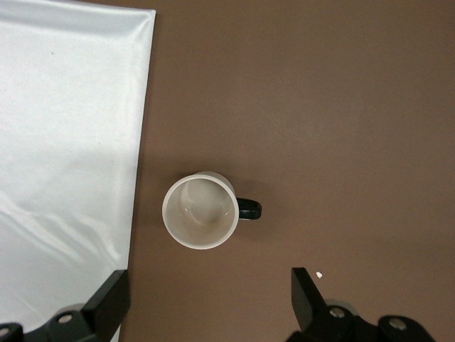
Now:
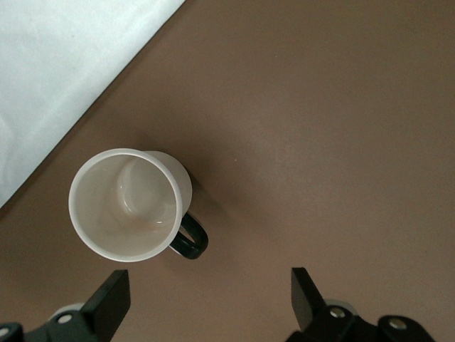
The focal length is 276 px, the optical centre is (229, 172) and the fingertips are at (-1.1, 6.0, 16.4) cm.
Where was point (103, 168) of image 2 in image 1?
[172, 202]
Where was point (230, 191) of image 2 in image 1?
[253, 166]
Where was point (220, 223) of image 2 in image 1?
[260, 191]
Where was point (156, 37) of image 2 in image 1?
[146, 108]
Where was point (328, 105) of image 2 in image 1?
[274, 72]
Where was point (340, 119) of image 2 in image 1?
[288, 75]
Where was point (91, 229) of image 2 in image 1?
[190, 240]
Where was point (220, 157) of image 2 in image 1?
[232, 150]
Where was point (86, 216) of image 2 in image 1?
[183, 235]
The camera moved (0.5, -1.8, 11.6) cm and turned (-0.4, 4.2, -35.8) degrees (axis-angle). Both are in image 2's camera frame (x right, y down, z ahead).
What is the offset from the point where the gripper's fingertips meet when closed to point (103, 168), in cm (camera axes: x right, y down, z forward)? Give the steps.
Match in image 1: (172, 202)
Lens distortion: small
Without the rotation = (172, 202) rotated by (0.4, -4.2, 35.8) degrees = (145, 155)
Shift in x = 145 - 103 = 42 px
Pixels from centre = 145 - 229 = -84 px
Depth = (focal length * move right - pixels from centre * move ahead) / shift = (276 * 0.5 - (-84) * 11.6) / 42 = (138 - (-974.4)) / 42 = 1112.4 / 42 = 26.5 cm
Right of the camera = (x - centre x) * depth / focal length = (103 - 229) * 26.5 / 276 = -12.1 cm
Down from the camera = (y - centre y) * depth / focal length = (168 - 172) * 26.5 / 276 = -0.4 cm
Offset = (right, down, depth) - fingertips = (-12.1, -0.4, 26.5) - (-1.1, 6.0, 16.4) = (-11.0, -6.4, 10.1) cm
Between the fingers? no
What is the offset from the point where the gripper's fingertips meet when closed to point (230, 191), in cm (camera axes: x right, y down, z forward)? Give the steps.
Match in image 1: (253, 166)
Lens distortion: small, but there's too little parallax to triangulate reliably
Depth ~ 31.1 cm
Right of the camera = (x - centre x) * depth / focal length = (230 - 229) * 31.1 / 276 = 0.1 cm
Down from the camera = (y - centre y) * depth / focal length = (191 - 172) * 31.1 / 276 = 2.1 cm
Offset = (right, down, depth) - fingertips = (0.1, 2.1, 31.1) - (-1.1, 6.0, 16.4) = (1.2, -3.9, 14.7) cm
Between the fingers? no
